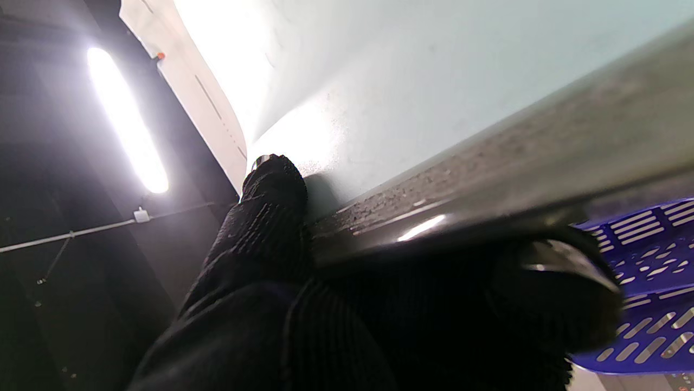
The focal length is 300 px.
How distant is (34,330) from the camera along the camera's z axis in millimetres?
1518

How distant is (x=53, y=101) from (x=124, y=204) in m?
0.972

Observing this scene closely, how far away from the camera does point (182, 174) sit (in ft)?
7.175

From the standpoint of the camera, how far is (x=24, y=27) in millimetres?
2251

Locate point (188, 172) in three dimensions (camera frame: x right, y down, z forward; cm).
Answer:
(-116.2, -15.6, 220.9)

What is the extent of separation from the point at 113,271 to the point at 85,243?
0.794 feet

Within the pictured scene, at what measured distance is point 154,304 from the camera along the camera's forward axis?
5.958ft

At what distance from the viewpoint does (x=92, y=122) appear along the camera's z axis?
2141 mm

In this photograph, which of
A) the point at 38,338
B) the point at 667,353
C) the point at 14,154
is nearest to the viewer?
the point at 667,353

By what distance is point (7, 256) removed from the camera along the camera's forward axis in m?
1.627

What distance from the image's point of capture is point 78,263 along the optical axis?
1745 millimetres

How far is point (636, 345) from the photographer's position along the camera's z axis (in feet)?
1.035

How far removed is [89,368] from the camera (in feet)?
5.110

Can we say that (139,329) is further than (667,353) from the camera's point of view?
Yes

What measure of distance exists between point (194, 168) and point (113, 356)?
1.267 m

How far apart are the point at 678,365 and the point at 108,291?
7.566 ft

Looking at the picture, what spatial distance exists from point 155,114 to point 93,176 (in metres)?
0.609

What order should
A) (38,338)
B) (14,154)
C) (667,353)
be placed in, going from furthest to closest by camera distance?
(14,154), (38,338), (667,353)

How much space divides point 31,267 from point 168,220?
28.54 inches

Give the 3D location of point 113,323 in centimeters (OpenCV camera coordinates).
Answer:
(-133.2, 74.8, 169.5)

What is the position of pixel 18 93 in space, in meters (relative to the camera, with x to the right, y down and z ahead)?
(-2.303, -0.708, 2.046)

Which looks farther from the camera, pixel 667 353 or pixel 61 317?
pixel 61 317

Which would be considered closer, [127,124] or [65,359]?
[65,359]
